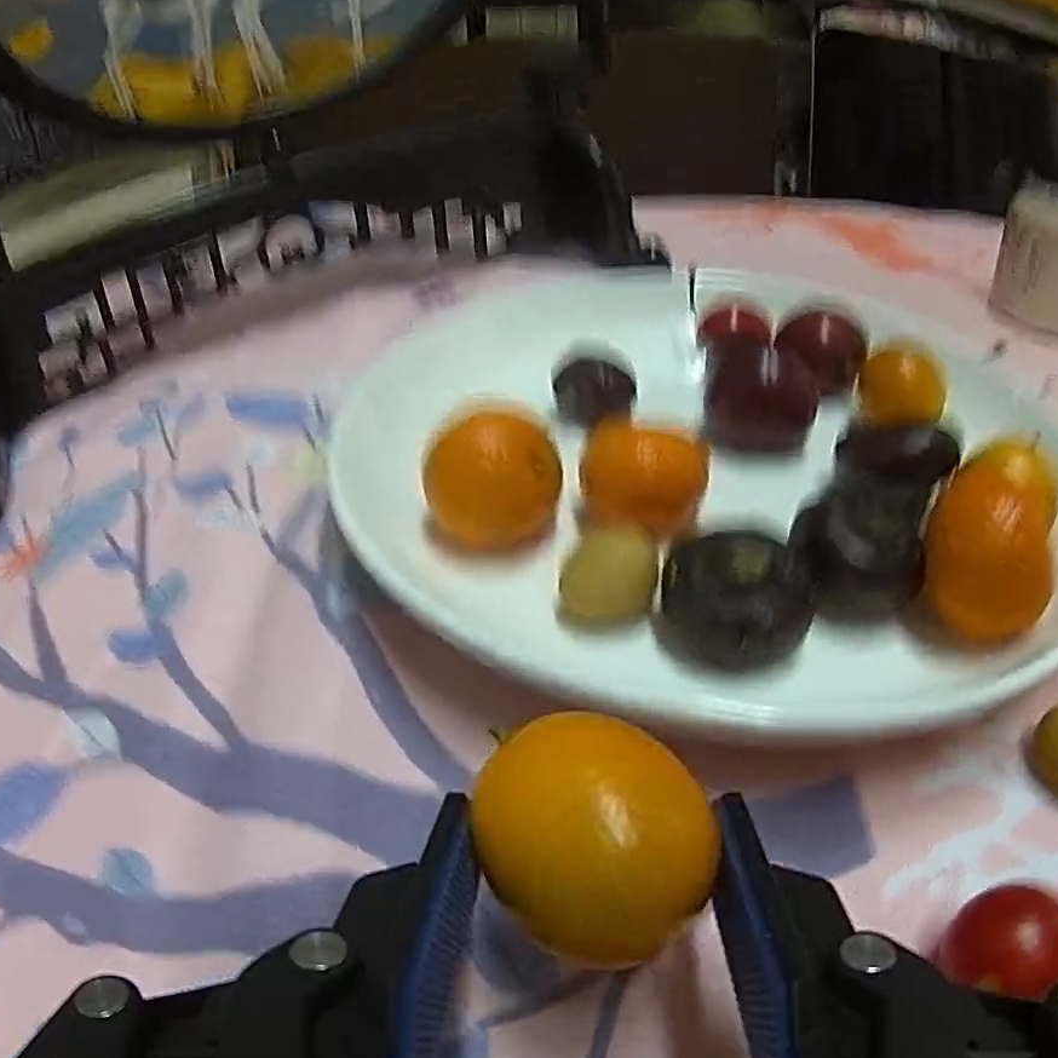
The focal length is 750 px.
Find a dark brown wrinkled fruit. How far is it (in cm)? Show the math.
Pixel: (734, 599)
Opposite edges: (659, 601), (812, 601)
Span in pixels = 812 - 659 = 153 px
Physical span ~ 3.8 cm
Distance from the camera = focal length * physical span / span in pixels = 750 * 3.8 / 153 = 18.6 cm
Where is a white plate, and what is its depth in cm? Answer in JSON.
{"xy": [881, 680], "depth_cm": 18.2}
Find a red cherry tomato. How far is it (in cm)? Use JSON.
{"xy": [1010, 943], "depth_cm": 11.6}
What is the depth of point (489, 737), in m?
0.180
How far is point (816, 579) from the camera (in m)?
0.185
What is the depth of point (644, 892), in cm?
9.8
